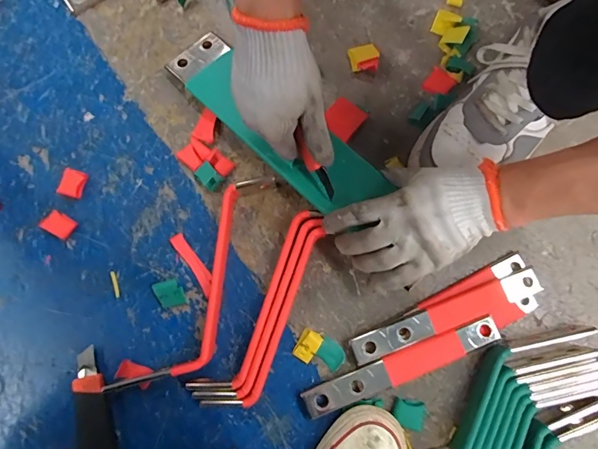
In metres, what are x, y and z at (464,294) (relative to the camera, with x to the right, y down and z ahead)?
(0.183, 0.078, 0.428)

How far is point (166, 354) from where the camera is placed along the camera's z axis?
1.411ft

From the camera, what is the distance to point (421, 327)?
41.9 cm

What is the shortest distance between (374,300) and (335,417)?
131 millimetres

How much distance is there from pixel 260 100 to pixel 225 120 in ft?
0.440

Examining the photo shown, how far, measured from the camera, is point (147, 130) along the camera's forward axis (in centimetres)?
48.7

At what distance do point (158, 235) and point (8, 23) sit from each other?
350 millimetres

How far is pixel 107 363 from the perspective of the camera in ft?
1.396

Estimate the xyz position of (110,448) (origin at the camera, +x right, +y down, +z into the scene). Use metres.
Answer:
(-0.195, 0.232, 0.410)

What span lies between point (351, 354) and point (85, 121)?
1.393 ft

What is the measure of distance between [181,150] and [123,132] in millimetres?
77

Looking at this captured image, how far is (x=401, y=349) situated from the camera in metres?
0.417

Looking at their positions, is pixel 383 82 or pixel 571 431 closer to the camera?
pixel 571 431

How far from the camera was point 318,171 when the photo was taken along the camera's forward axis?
407 millimetres

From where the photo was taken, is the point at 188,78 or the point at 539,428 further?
the point at 188,78

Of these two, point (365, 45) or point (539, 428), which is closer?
point (539, 428)

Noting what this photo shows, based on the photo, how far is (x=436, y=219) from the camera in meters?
0.367

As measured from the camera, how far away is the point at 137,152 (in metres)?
0.480

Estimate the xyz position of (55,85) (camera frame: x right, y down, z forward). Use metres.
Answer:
(-0.307, -0.175, 0.500)

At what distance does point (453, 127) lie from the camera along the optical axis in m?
0.420

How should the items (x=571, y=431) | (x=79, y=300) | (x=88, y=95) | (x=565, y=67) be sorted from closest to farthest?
(x=565, y=67) → (x=571, y=431) → (x=79, y=300) → (x=88, y=95)

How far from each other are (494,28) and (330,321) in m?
0.428

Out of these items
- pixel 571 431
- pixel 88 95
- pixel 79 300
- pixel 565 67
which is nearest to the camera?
pixel 565 67
